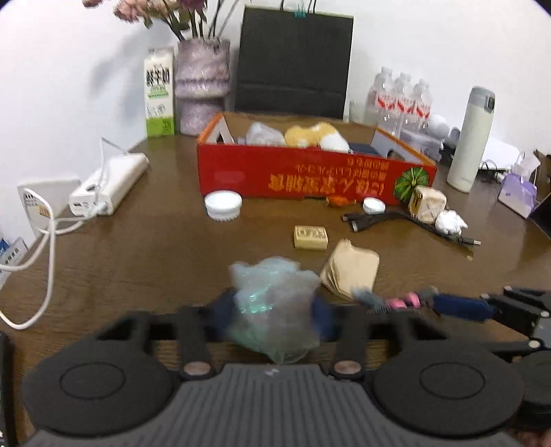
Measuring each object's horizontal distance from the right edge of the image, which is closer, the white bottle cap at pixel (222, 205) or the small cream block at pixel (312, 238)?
the small cream block
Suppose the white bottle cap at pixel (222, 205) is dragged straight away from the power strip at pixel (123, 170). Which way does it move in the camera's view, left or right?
right
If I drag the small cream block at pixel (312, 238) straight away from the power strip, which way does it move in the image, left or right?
right
